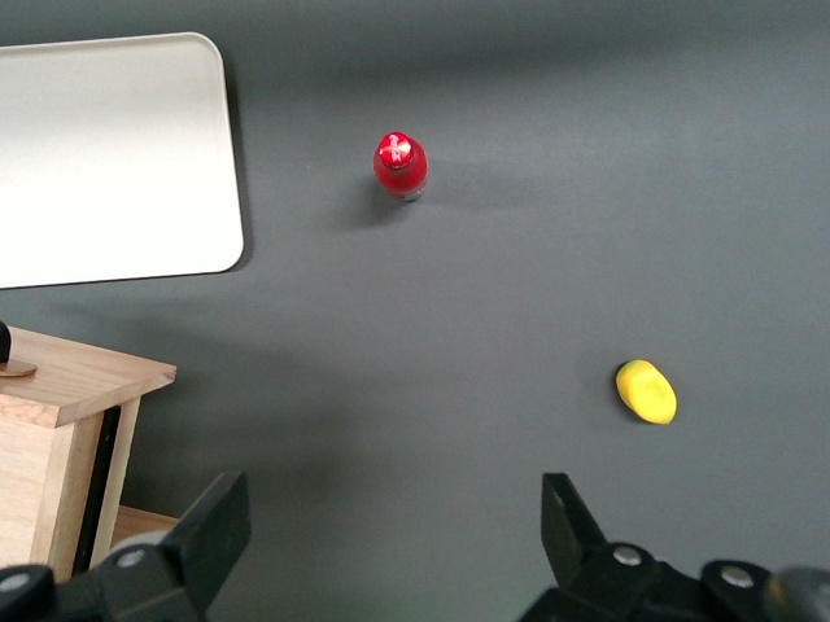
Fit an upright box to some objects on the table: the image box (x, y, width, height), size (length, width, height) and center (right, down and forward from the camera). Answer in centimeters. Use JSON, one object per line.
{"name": "red bottle", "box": [374, 132, 54, 69], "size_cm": [4.5, 3.6, 19.4], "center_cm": [-1.2, -13.2, 49.3]}
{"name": "yellow lemon", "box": [616, 359, 61, 65], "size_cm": [7.5, 5.1, 4.0], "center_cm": [27.3, 9.6, 59.2]}

